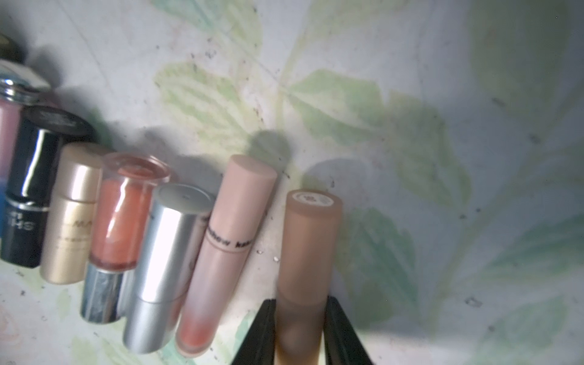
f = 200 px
how far apart point (107, 42) and the pink tube @ (234, 240)
9.3 centimetres.
Say the depth of point (107, 42).
8.5 centimetres.
what is distance of the pink tube @ (234, 240) to the camera
8.0 centimetres.
Q: distance between point (161, 226) and point (219, 353)?
8.2 centimetres.
